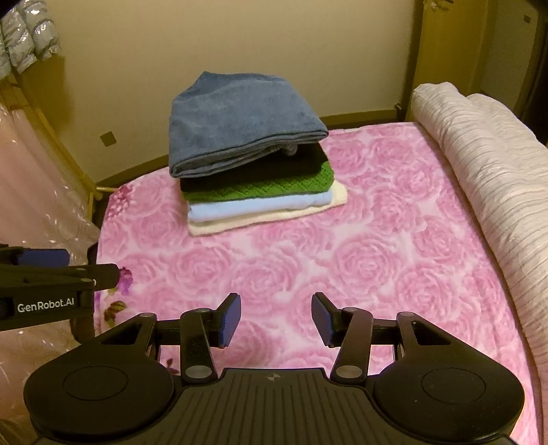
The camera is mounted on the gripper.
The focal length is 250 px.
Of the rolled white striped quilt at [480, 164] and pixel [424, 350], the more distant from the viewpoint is the rolled white striped quilt at [480, 164].
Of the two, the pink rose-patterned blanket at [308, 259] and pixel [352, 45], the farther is pixel [352, 45].
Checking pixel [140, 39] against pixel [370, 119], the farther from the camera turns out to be pixel [370, 119].
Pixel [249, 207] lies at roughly 0.47 m from the camera.
